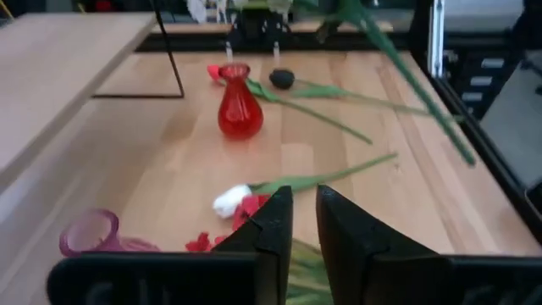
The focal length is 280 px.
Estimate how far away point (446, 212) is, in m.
0.325
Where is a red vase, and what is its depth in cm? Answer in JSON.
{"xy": [240, 113], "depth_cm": 39.3}
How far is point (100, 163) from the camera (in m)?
0.394
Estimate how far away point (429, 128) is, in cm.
43.1
